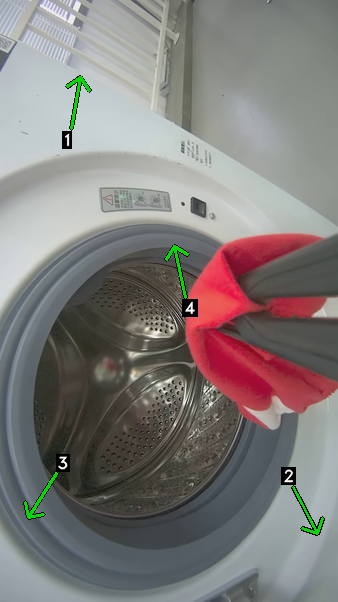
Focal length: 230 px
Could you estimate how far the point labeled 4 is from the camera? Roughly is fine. 26 centimeters
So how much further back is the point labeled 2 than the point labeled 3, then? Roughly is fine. 11 centimeters
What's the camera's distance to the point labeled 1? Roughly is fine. 22 centimeters
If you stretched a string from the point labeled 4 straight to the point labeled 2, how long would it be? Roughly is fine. 37 centimeters
